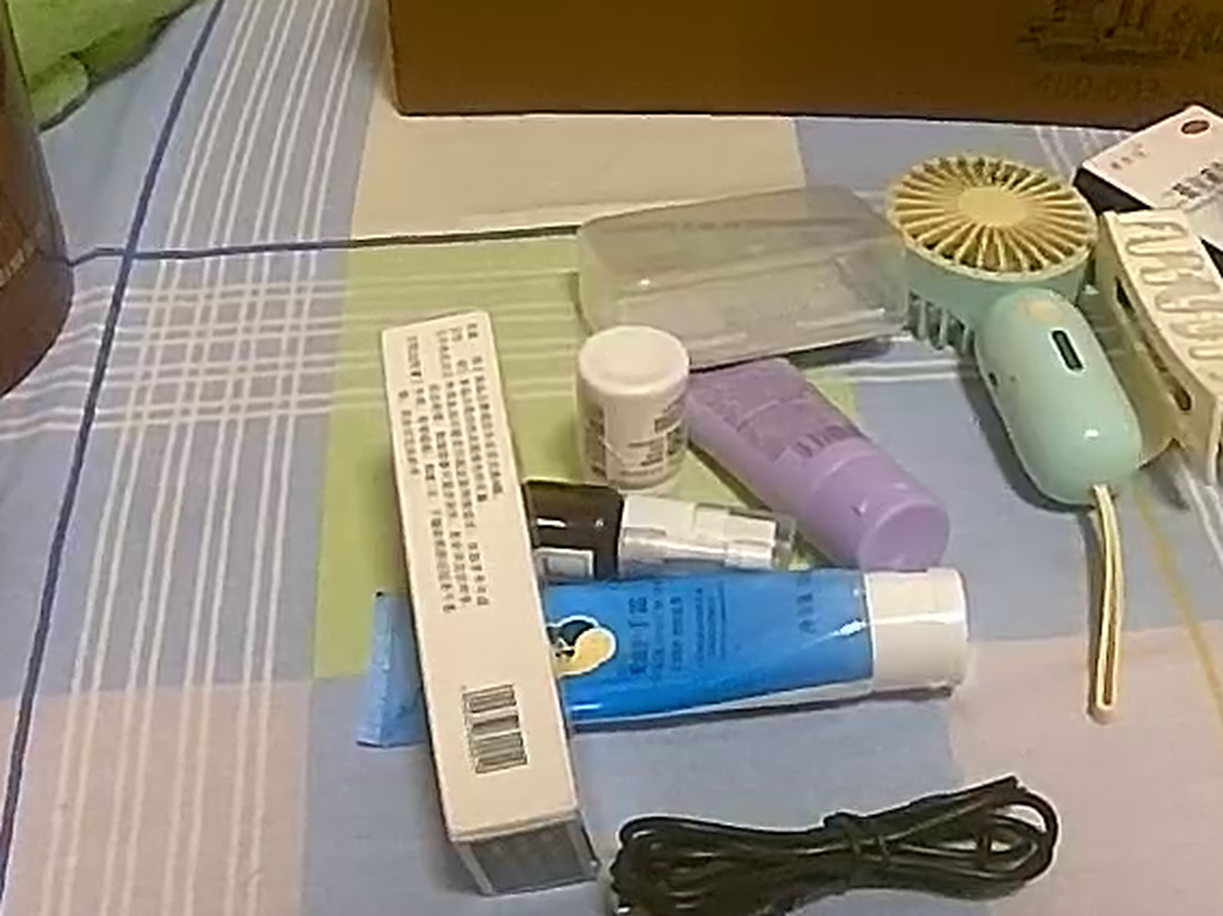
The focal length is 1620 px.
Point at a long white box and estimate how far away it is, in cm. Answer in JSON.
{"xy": [476, 575], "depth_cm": 32.9}
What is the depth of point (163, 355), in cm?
44.3
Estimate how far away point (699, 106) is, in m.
0.528
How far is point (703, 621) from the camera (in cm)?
37.2
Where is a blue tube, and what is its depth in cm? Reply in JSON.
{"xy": [692, 651], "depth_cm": 36.9}
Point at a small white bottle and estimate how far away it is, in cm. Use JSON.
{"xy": [632, 402], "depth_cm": 37.9}
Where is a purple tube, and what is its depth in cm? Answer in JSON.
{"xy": [822, 456], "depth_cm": 39.5}
